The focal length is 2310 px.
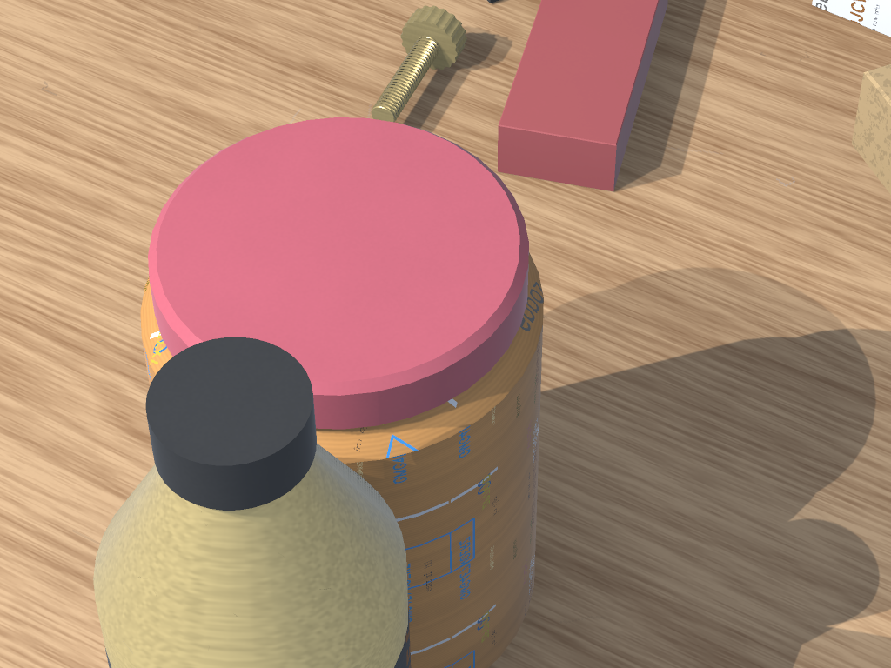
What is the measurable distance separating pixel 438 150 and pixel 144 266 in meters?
0.173

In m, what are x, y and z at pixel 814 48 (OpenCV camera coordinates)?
(0.116, -0.090, 0.725)

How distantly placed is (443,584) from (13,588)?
0.421 feet

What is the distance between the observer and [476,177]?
511 mm

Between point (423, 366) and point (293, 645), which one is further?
point (423, 366)

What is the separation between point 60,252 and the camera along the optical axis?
670mm

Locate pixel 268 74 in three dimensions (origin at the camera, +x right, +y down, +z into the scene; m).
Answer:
(-0.055, -0.081, 0.720)

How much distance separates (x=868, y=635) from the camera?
580 mm

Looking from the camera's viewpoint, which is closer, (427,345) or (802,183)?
(427,345)

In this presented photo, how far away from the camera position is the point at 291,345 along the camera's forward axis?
479 mm

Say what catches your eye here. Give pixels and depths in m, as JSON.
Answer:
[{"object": "bolt", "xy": [425, 50], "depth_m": 0.707}]

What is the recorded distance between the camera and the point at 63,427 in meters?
0.627

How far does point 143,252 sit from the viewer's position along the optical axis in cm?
67.0

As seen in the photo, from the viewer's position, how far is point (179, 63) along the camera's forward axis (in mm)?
723

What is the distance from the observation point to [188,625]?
1.407ft

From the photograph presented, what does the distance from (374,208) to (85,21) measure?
10.33 inches

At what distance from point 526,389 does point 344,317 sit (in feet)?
0.157

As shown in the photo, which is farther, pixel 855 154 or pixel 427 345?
pixel 855 154
